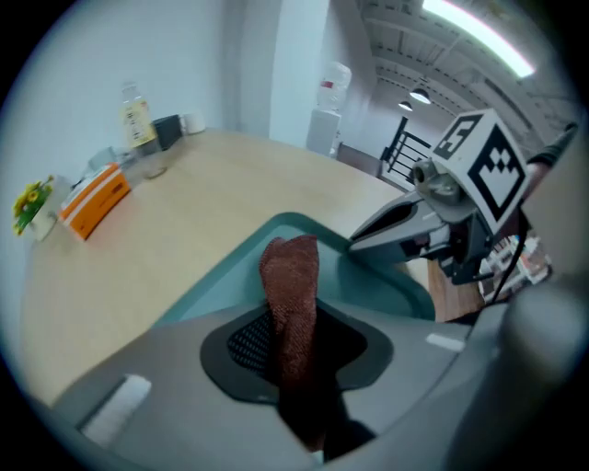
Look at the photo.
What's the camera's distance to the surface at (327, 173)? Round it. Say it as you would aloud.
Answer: Twelve inches.
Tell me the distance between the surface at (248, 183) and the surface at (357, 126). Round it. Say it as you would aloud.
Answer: One hundred sixty-nine inches.
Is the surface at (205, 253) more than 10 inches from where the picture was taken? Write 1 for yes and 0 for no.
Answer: 0
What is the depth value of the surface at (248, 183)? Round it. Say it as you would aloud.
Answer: Ten inches.
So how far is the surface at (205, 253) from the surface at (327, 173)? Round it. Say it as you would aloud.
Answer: Twelve inches.
